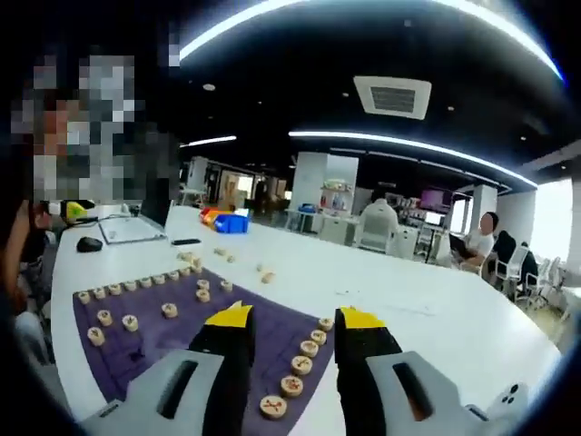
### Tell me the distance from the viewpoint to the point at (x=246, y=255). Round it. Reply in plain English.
The point at (x=246, y=255) lies at roughly 63 cm from the camera.

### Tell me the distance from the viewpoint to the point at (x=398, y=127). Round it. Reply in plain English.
The point at (x=398, y=127) lies at roughly 288 cm from the camera.

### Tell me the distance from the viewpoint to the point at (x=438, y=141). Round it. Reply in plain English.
The point at (x=438, y=141) lies at roughly 276 cm from the camera.

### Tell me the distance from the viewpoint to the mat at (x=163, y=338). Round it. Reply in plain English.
The mat at (x=163, y=338) lies at roughly 19 cm from the camera.

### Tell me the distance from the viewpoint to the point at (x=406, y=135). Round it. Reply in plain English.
The point at (x=406, y=135) lies at roughly 306 cm from the camera.

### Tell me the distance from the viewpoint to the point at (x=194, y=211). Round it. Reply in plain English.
The point at (x=194, y=211) lies at roughly 143 cm from the camera.

